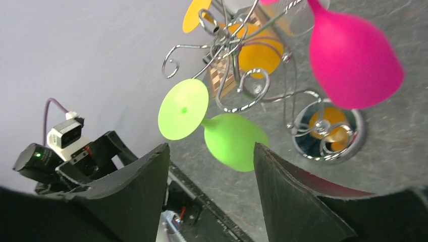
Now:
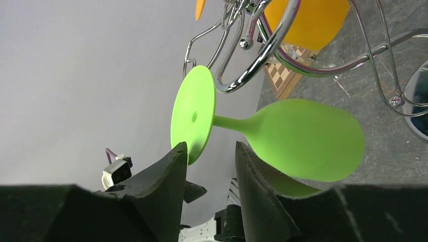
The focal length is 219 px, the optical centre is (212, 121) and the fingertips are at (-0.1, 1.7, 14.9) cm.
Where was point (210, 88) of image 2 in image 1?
[205, 99]
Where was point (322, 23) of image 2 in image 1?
[264, 65]
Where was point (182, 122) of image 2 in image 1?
[172, 110]
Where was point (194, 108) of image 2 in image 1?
[185, 104]
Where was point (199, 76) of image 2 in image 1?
[194, 86]
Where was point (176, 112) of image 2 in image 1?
[167, 101]
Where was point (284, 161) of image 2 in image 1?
[225, 151]
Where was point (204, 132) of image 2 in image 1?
[191, 126]
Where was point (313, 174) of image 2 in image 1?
[237, 164]
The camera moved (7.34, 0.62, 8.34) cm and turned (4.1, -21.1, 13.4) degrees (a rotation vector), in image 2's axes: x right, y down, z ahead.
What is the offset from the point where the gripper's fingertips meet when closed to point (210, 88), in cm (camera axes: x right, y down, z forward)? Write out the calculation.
Same point in image 1: (205, 99)
Lens distortion: small
Without the rotation = (205, 99) rotated by (-4.1, 21.1, -13.4) degrees = (284, 107)
Disparity in x = 284 - 210 = 74 px
Pixels from centre = 284 - 212 = 72 px
Depth = (focal length * move right - pixels from centre * move ahead) / disparity = (219 * 7.34 - 72 * 8.34) / 74 = (1607.46 - 600.48) / 74 = 1006.98 / 74 = 13.6 cm
Right of the camera = (x - centre x) * depth / focal length = (210 - 212) * 13.6 / 219 = -0.1 cm
Down from the camera = (y - centre y) * depth / focal length = (88 - 121) * 13.6 / 219 = -2.0 cm
Offset = (right, down, depth) - fingertips = (-0.1, -2.0, 13.6) - (-0.1, 1.7, 14.9) = (0.0, -3.7, -1.3) cm
Would closing now pinch that exact spot? no
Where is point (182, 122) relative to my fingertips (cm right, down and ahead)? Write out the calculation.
Same point in image 1: (172, 110)
Lens distortion: small
Without the rotation = (172, 110) rotated by (-4.1, 21.1, -13.4) degrees = (253, 126)
Disparity in x = 253 - 182 = 71 px
Pixels from centre = 253 - 212 = 41 px
Depth = (focal length * move right - pixels from centre * move ahead) / disparity = (219 * 7.34 - 41 * 8.34) / 71 = (1607.46 - 341.94) / 71 = 1265.52 / 71 = 17.8 cm
Right of the camera = (x - centre x) * depth / focal length = (182 - 212) * 17.8 / 219 = -2.4 cm
Down from the camera = (y - centre y) * depth / focal length = (122 - 121) * 17.8 / 219 = 0.1 cm
Offset = (right, down, depth) - fingertips = (-2.4, 0.1, 17.8) - (-0.1, 1.7, 14.9) = (-2.3, -1.6, 2.9) cm
Would closing now pinch that exact spot? no
